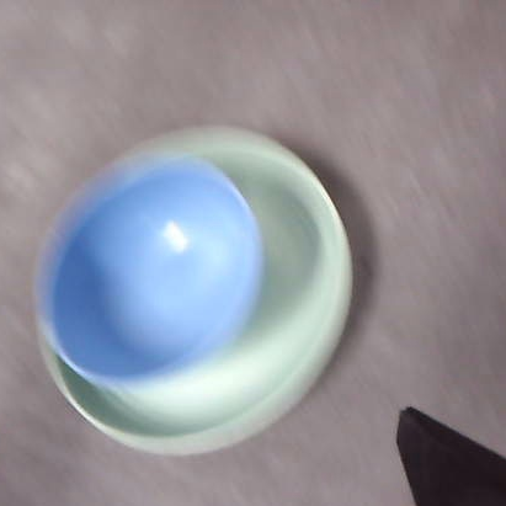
Horizontally, the bowl at (x=152, y=270) falls on this side of the gripper in the photo: left
The vertical direction in the picture that takes the bowl at (x=152, y=270) to the green plate at (x=220, y=400) is down.
The correct sideways move for the gripper to avoid the green plate at (x=220, y=400) is to the left.
